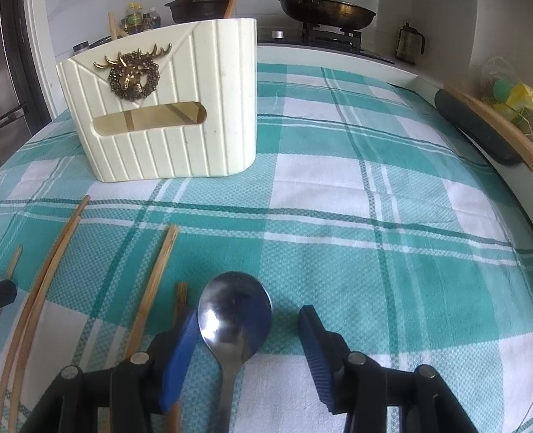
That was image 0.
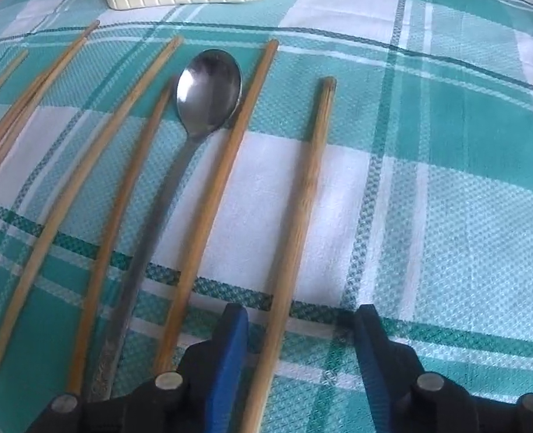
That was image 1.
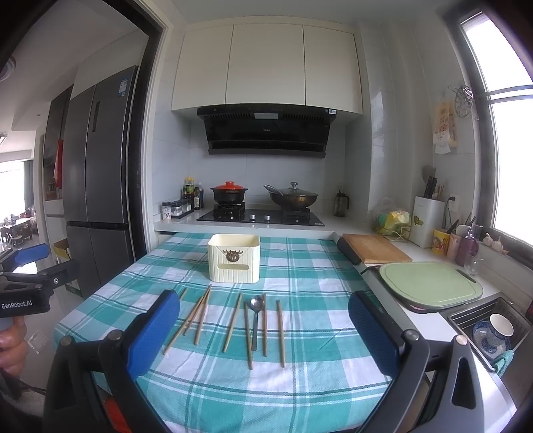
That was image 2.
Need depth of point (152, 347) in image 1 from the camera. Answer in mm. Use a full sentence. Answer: The camera's distance to point (152, 347) in image 1 comes out to 124 millimetres.
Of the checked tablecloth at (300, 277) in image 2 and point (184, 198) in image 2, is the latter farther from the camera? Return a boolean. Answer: true
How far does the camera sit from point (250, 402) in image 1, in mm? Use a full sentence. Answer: Looking through the camera, point (250, 402) in image 1 is about 110 millimetres away.
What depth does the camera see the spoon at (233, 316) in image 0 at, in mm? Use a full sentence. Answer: The camera is separated from the spoon at (233, 316) in image 0 by 105 millimetres.
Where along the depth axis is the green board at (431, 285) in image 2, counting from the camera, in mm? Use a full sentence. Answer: From where the picture was taken, the green board at (431, 285) in image 2 is about 441 millimetres away.
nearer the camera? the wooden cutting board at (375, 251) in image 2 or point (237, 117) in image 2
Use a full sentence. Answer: Of the wooden cutting board at (375, 251) in image 2 and point (237, 117) in image 2, the camera is closer to the wooden cutting board at (375, 251) in image 2.
